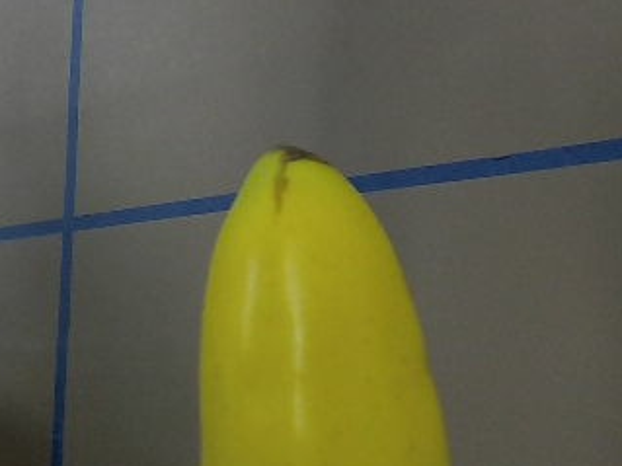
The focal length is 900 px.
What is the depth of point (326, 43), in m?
0.529
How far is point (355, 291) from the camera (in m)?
0.152
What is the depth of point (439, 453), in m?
0.145
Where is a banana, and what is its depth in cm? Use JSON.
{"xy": [324, 445], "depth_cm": 13.7}
